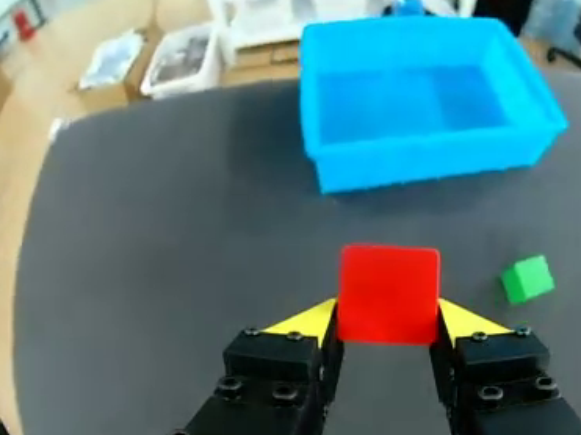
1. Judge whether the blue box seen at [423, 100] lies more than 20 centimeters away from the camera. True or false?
True
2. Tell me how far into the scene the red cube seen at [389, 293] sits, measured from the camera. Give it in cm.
10.3 centimeters from the camera.
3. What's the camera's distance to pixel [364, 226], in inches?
That's 10.9 inches.
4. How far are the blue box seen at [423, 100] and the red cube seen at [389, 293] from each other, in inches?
Approximately 11.2 inches.
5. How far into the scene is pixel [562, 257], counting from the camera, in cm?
Looks like 22.5 centimeters.
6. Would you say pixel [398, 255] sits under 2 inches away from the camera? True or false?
False
